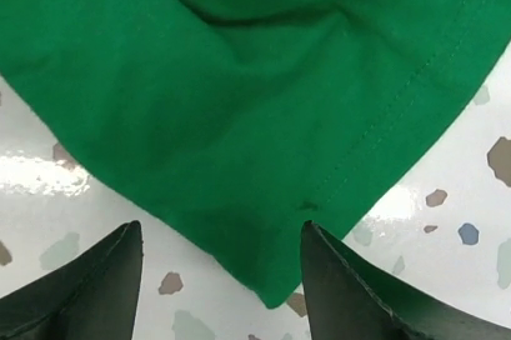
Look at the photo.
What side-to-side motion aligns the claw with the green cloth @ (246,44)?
right 0.9 cm
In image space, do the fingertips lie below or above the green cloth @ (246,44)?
below
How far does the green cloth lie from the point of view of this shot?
17.1 cm
